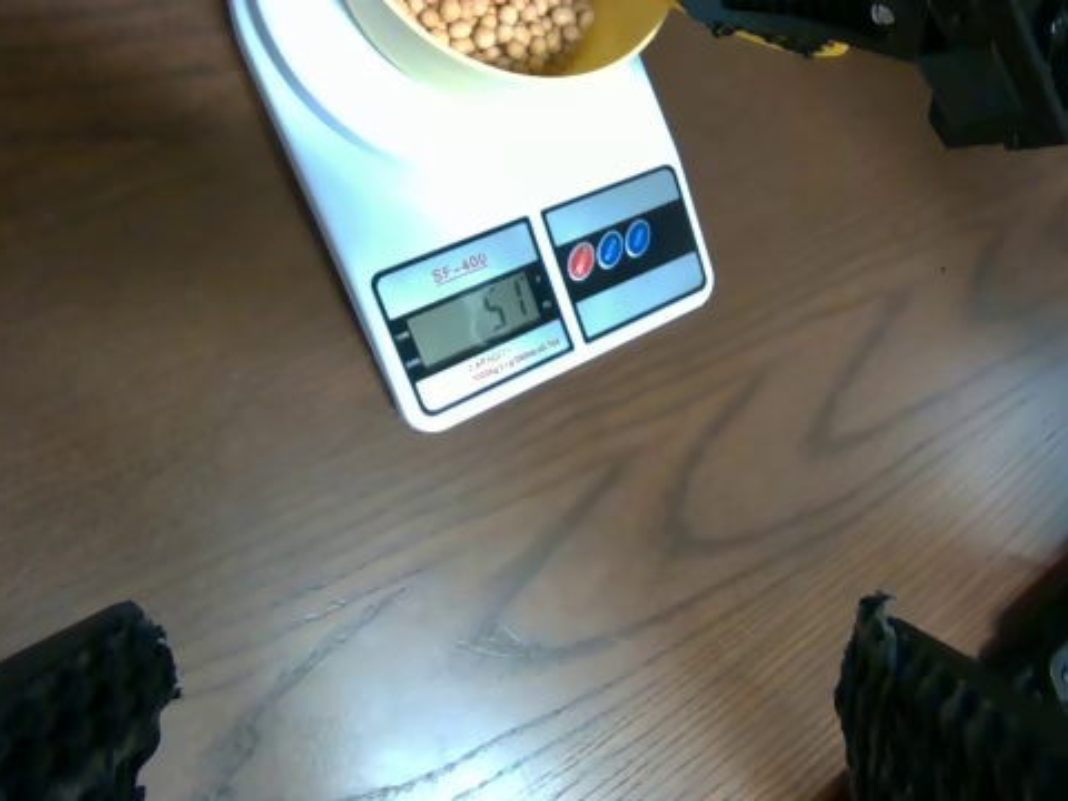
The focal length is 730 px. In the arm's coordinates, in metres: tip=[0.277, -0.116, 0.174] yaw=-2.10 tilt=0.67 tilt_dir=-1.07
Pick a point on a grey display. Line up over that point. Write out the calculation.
Grey display: pixel (477, 319)
Going straight down, the gripper lands at: (319, 538)
Error right in the picture ≈ 0.052 m
Error up in the picture ≈ 0.083 m
Picture right, in the arm's axes = (cos(yaw), sin(yaw)) = (cos(-2.10), sin(-2.10)) = (-0.505, -0.863)
Picture up, in the arm's axes = (-sin(yaw), cos(yaw)) = (0.863, -0.505)
Move = error right × picture right + error up × picture up = 0.052 × (-0.505, -0.863) + 0.083 × (0.863, -0.505) = (0.045, -0.087) m
Goal = tip + move = (0.277, -0.116) + (0.045, -0.087) = (0.322, -0.203) m
Distance to move = √(0.045² + (-0.087)²) = 0.098 m
Lined up before moving (within 0.02 m)? 0.098 ≥ 0.02, so no
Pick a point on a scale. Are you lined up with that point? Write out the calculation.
Scale: pixel (501, 208)
Going straight down, the gripper lands at: (319, 538)
Error right in the picture ≈ 0.060 m
Error up in the picture ≈ 0.125 m
Picture right, in the arm's axes = (cos(yaw), sin(yaw)) = (cos(-2.10), sin(-2.10)) = (-0.505, -0.863)
Picture up, in the arm's axes = (-sin(yaw), cos(yaw)) = (0.863, -0.505)
Move = error right × picture right + error up × picture up = 0.060 × (-0.505, -0.863) + 0.125 × (0.863, -0.505) = (0.078, -0.115) m
Goal = tip + move = (0.277, -0.116) + (0.078, -0.115) = (0.355, -0.231) m
Distance to move = √(0.078² + (-0.115)²) = 0.139 m
Lined up (within 0.02 m)? 0.139 ≥ 0.02, so no
